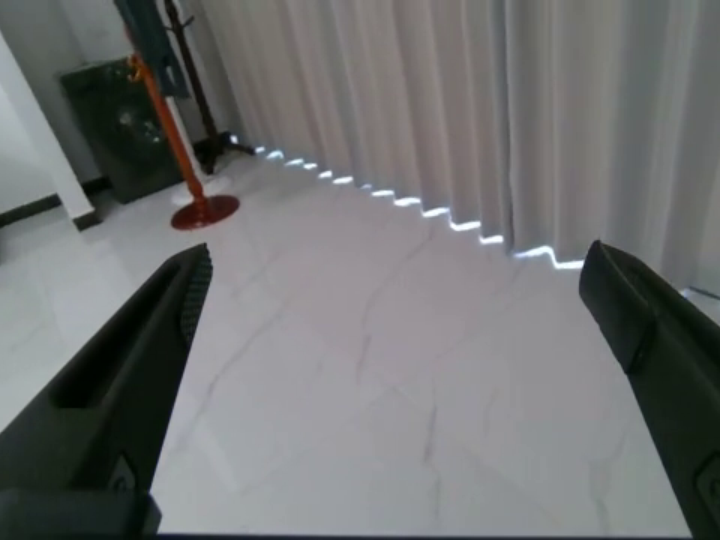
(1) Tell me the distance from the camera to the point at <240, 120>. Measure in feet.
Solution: About 11.9 ft.
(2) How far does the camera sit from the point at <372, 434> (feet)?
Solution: About 4.2 ft.
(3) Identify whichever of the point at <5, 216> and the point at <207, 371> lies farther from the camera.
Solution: The point at <5, 216>.
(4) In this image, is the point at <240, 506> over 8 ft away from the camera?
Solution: No.
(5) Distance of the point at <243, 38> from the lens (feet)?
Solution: About 9.7 ft.
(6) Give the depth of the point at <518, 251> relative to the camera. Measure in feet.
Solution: About 6.1 ft.
